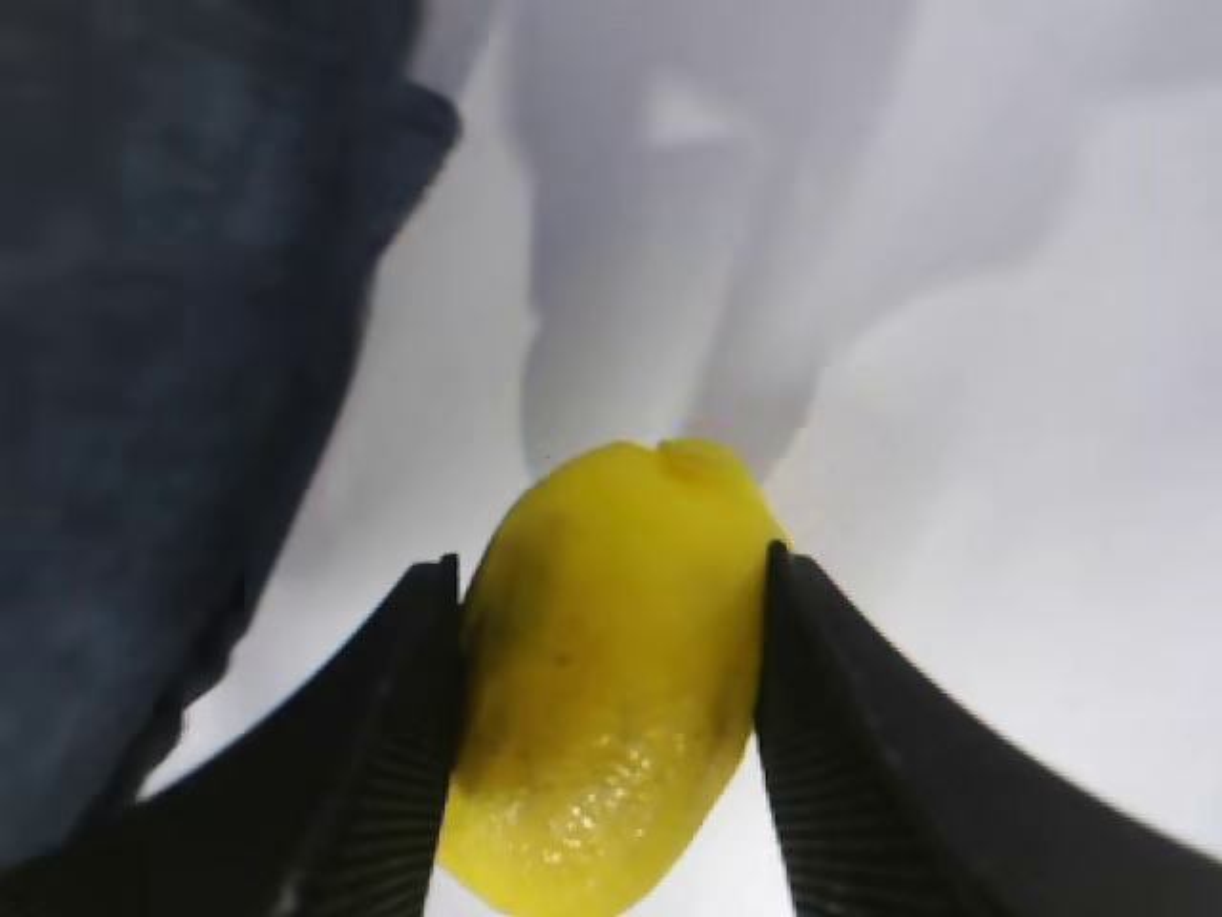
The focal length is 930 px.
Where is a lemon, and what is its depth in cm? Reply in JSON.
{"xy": [611, 690], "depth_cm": 10.6}
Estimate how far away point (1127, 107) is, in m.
0.146
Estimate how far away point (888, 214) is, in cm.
15.8
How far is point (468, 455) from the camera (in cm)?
19.1
